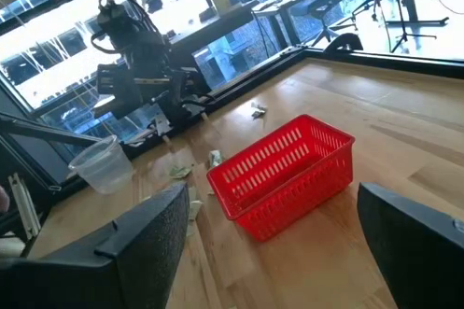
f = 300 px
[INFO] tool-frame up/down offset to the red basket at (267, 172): down: 12.2 cm
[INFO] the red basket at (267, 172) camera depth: 39.9 cm
